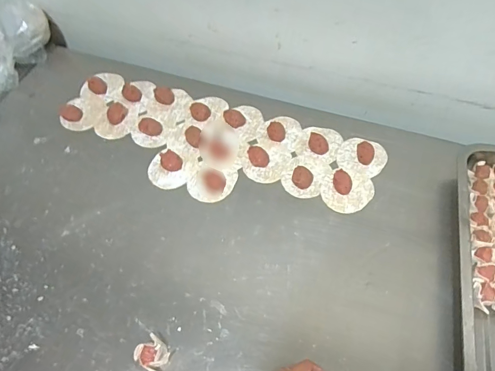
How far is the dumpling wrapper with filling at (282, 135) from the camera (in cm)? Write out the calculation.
Endpoints: (259, 130), (297, 143)
Actual size ~ 7.2 cm
Size in the image = sqrt((297 - 259)**2 + (143 - 130)**2) = 40 px
Focal length ~ 390 px
Distance = focal length * actual size / size in the image = 390 * 7.2 / 40 = 70.2 cm
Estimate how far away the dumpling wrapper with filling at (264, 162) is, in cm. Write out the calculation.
Endpoints: (243, 158), (292, 158)
Actual size ~ 8.4 cm
Size in the image = 292 - 243 = 49 px
Distance = focal length * actual size / size in the image = 390 * 8.4 / 49 = 66.9 cm
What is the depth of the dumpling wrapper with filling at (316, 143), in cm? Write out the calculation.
Endpoints: (298, 137), (338, 149)
Actual size ~ 7.3 cm
Size in the image = sqrt((338 - 298)**2 + (149 - 137)**2) = 42 px
Distance = focal length * actual size / size in the image = 390 * 7.3 / 42 = 67.8 cm
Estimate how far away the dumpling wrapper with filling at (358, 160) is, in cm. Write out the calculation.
Endpoints: (338, 148), (385, 165)
Actual size ~ 8.5 cm
Size in the image = sqrt((385 - 338)**2 + (165 - 148)**2) = 50 px
Distance = focal length * actual size / size in the image = 390 * 8.5 / 50 = 66.3 cm
